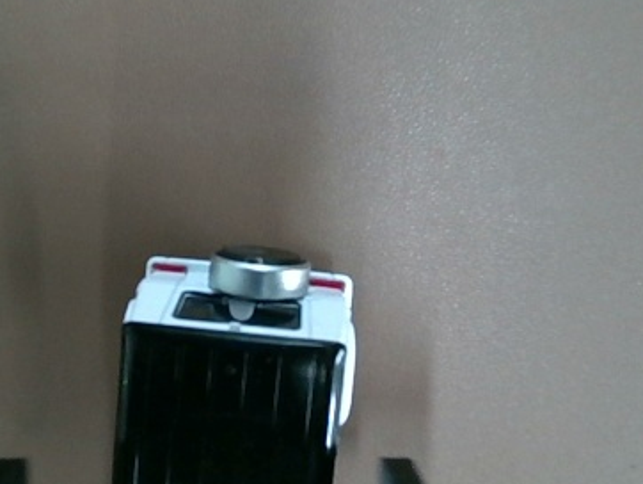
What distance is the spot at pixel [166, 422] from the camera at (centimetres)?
12.7cm
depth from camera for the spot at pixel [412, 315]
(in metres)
0.178m
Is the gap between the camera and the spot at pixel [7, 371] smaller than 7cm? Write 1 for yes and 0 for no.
0
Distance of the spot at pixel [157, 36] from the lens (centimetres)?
16.6cm
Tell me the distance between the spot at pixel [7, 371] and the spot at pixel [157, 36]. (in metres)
0.096m
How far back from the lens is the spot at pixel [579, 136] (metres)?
0.174m
